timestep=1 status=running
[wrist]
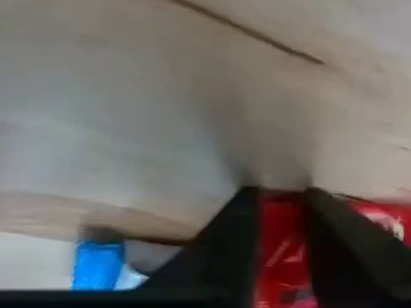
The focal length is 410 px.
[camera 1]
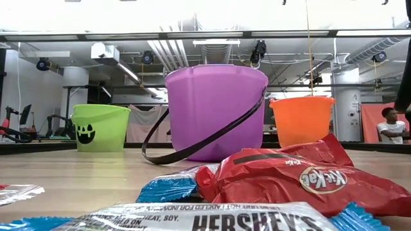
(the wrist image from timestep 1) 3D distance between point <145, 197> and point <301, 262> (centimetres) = 4.1
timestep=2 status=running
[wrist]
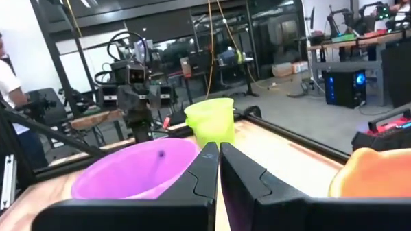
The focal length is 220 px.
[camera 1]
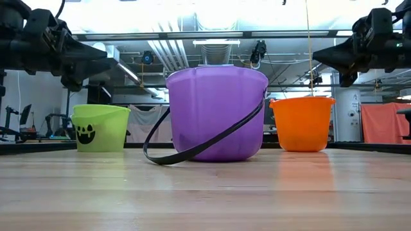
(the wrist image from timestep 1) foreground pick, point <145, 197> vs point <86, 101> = point <86, 101>
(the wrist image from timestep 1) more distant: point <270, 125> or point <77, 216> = point <77, 216>
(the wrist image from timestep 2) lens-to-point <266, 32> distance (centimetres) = 455.4
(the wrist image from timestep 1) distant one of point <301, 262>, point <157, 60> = point <301, 262>
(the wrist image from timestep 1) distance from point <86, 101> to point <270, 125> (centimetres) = 3.4
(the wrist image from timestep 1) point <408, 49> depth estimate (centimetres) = 6.7
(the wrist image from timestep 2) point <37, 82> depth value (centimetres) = 318.4
